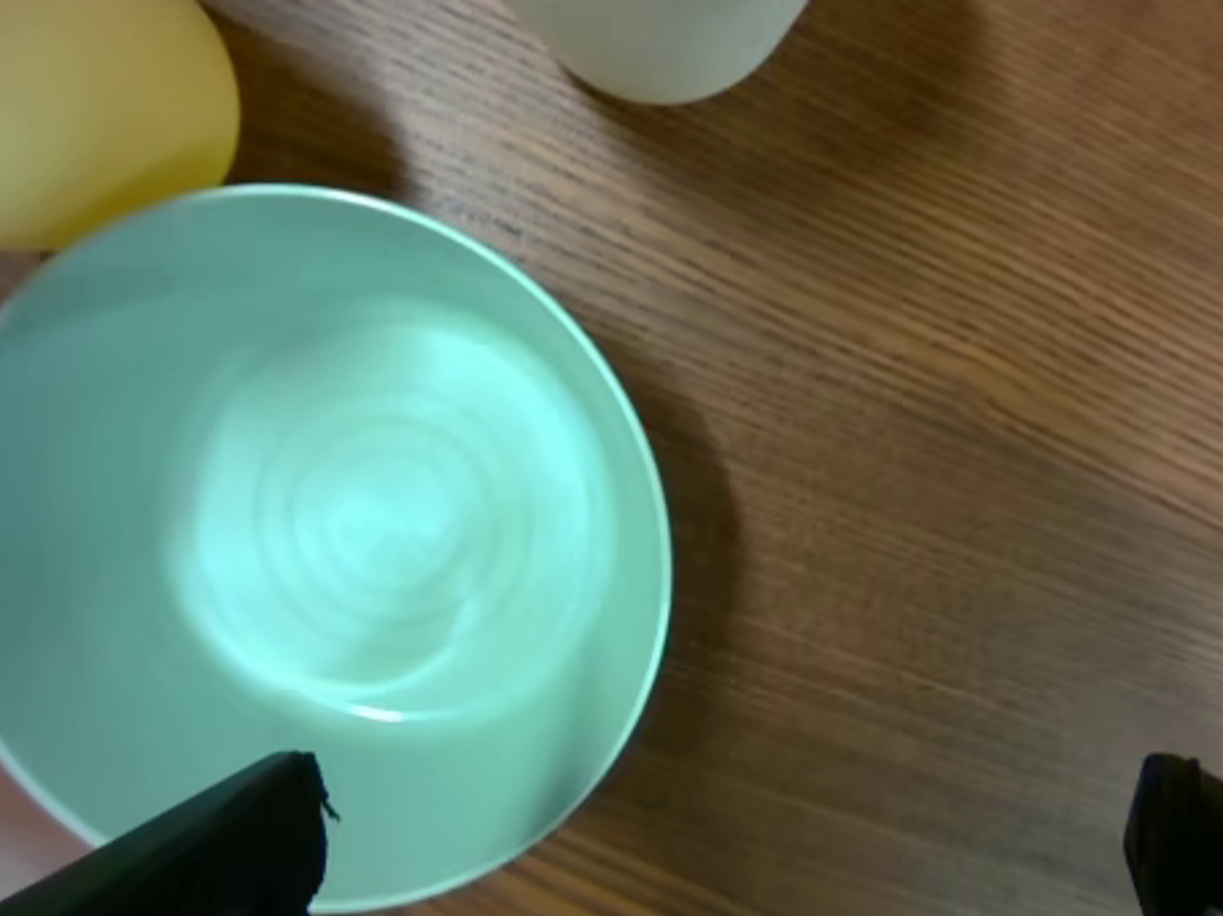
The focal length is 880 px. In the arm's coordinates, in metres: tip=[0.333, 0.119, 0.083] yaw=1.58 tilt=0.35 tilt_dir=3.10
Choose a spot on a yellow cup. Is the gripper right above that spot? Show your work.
Yellow cup: pixel (49, 103)
Where the gripper would land: (717, 593)
Gap right in the image ≈ -0.094 m
Gap up in the image ≈ 0.083 m
Image right, in the arm's axes = (cos(yaw), sin(yaw)) = (cos(1.58), sin(1.58)) = (-0.009, 1.000)
Image up, in the arm's axes = (-sin(yaw), cos(yaw)) = (-1.000, -0.009)
Move = gap right · image right + gap up · image up = -0.094 · (-0.009, 1.000) + 0.083 · (-1.000, -0.009) = (-0.082, -0.095) m
Target = tip + move = (0.333, 0.119) + (-0.082, -0.095) = (0.251, 0.024) m
Distance to move = √((-0.082)² + (-0.095)²) = 0.125 m
Lined up (within 0.02 m)? 0.125 ≥ 0.02, so no
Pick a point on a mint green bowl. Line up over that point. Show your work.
Mint green bowl: pixel (294, 529)
Where the gripper would land: (717, 593)
Gap right in the image ≈ -0.090 m
Gap up in the image ≈ 0.014 m
Image right, in the arm's axes = (cos(yaw), sin(yaw)) = (cos(1.58), sin(1.58)) = (-0.009, 1.000)
Image up, in the arm's axes = (-sin(yaw), cos(yaw)) = (-1.000, -0.009)
Move = gap right · image right + gap up · image up = -0.090 · (-0.009, 1.000) + 0.014 · (-1.000, -0.009) = (-0.013, -0.090) m
Target = tip + move = (0.333, 0.119) + (-0.013, -0.090) = (0.320, 0.029) m
Distance to move = √((-0.013)² + (-0.090)²) = 0.091 m
Lined up to begin with (within 0.02 m)? 0.091 ≥ 0.02, so no
